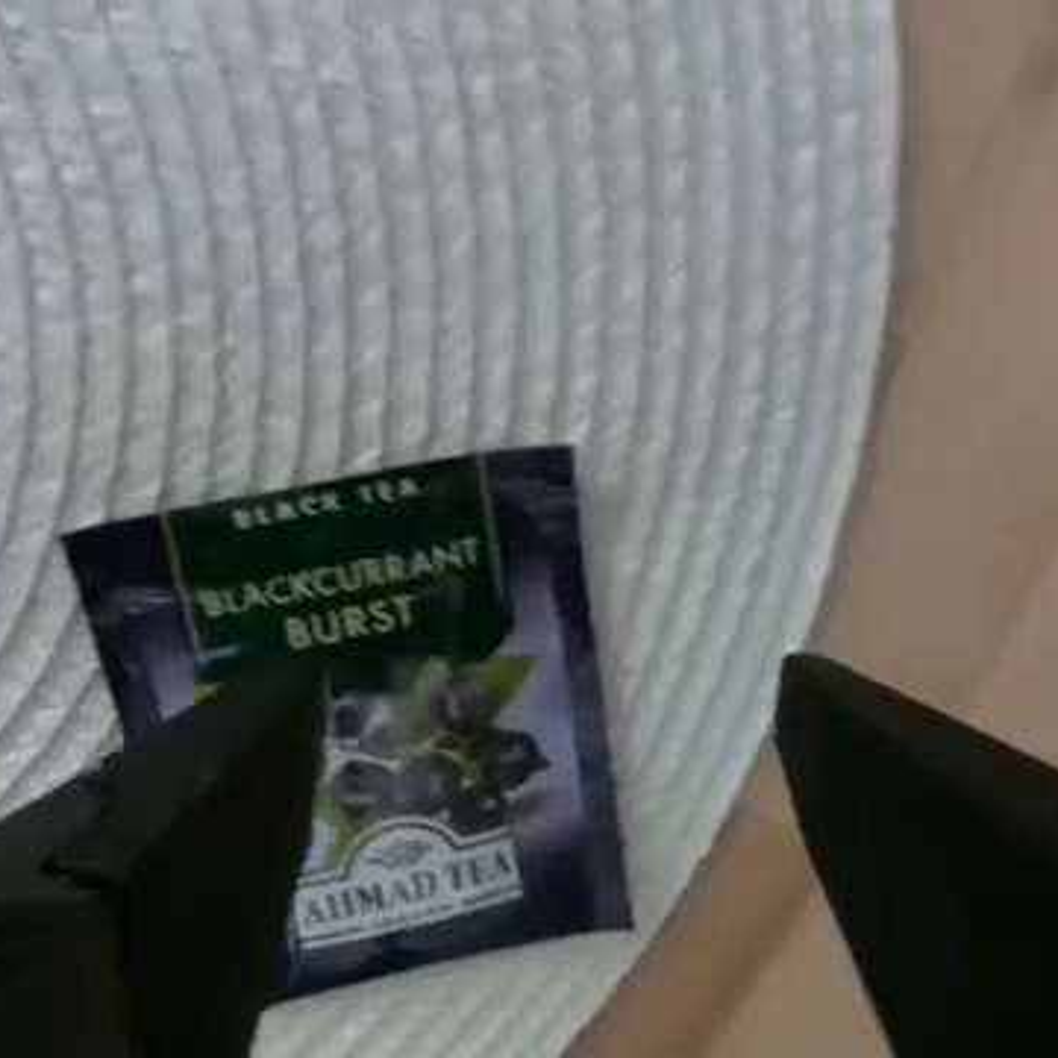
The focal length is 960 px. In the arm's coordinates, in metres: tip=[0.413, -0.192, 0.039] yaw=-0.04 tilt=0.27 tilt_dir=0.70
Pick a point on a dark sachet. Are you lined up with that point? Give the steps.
Dark sachet: pixel (395, 574)
Spot straight below the gripper: (522, 647)
Error right in the picture ≈ -0.017 m
Error up in the picture ≈ 0.011 m
Picture right, in the arm's axes = (cos(yaw), sin(yaw)) = (cos(-0.04), sin(-0.04)) = (0.999, -0.040)
Picture up, in the arm's axes = (-sin(yaw), cos(yaw)) = (0.040, 0.999)
Move = error right × picture right + error up × picture up = -0.017 × (0.999, -0.040) + 0.011 × (0.040, 0.999) = (-0.017, 0.012) m
Goal = tip + move = (0.413, -0.192) + (-0.017, 0.012) = (0.396, -0.180) m
Distance to move = √((-0.017)² + 0.012²) = 0.021 m
Lined up (within 0.02 m)? 0.021 ≥ 0.02, so no
